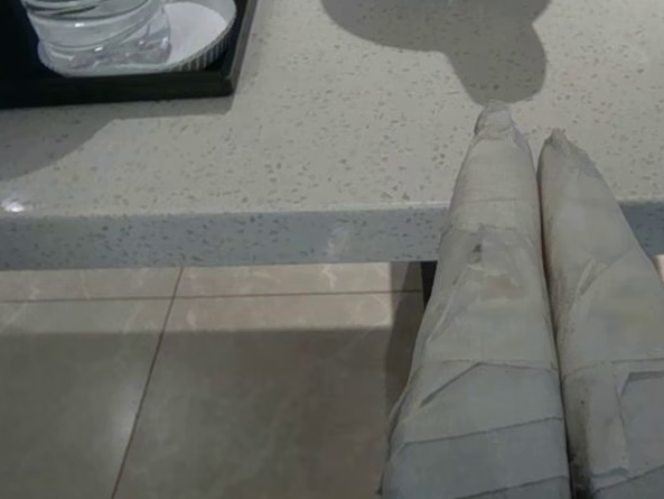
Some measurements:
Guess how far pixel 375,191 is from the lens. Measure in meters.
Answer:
~0.29 m
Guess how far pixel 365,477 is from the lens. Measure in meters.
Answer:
~1.14 m
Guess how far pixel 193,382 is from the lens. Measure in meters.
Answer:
~1.30 m
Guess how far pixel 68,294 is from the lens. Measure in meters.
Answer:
~1.46 m
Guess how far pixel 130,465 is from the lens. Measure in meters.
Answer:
~1.23 m
